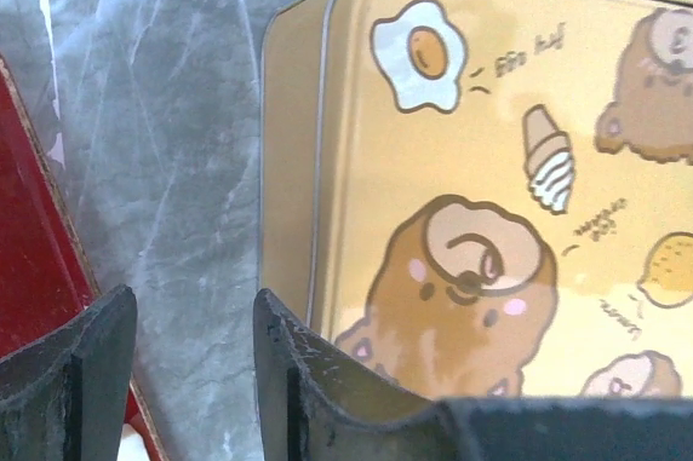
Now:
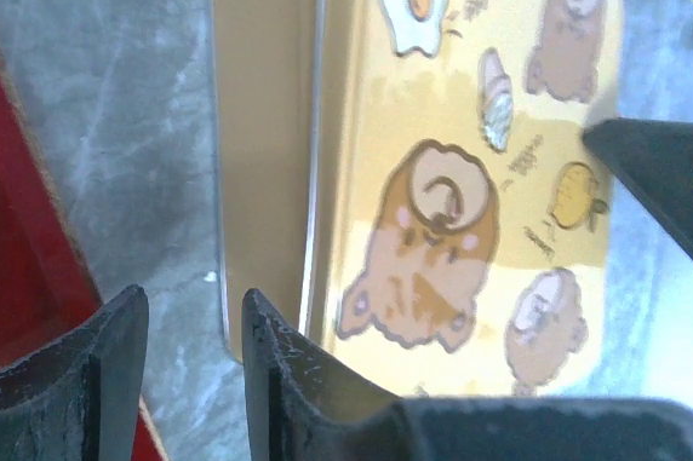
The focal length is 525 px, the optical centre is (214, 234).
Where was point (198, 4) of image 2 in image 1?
[247, 131]
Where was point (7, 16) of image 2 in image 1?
[80, 159]
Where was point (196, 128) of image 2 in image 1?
[245, 239]
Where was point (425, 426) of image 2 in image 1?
on the gripper
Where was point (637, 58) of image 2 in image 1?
out of view
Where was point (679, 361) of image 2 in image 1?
out of view
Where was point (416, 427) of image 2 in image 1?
on the gripper
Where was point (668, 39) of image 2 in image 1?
out of view
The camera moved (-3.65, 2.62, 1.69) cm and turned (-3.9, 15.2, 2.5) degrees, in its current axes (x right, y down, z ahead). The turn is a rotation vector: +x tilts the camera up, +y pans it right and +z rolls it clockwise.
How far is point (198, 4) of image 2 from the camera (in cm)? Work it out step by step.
Same point in image 1: (247, 131)
Lens distortion: small
Corrected for the turn = (247, 131) rotated by (3.9, -15.2, -2.5) degrees = (100, 92)
Disparity in x = 100 − 198 = -98 px
Pixels from centre = 100 − 214 = -114 px
Depth = (focal length × move right − pixels from centre × move ahead) / disparity = (525 × (-3.65) − (-114) × 1.69) / (-98) = (-1916.25 − (-192.66)) / (-98) = -1723.59 / (-98) = 17.6 cm
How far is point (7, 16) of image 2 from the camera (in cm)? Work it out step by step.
Same point in image 1: (80, 159)
Lens distortion: small
Corrected for the turn = (80, 159) rotated by (3.9, -15.2, -2.5) degrees = (-91, 121)
Disparity in y = 121 − 16 = 105 px
Pixels from centre = 121 − 234 = -113 px
Depth = (focal length × move down − pixels from centre × move ahead) / disparity = (525 × 2.62 − (-113) × 1.69) / 105 = (1375.5 − (-190.97)) / 105 = 1566.47 / 105 = 14.9 cm
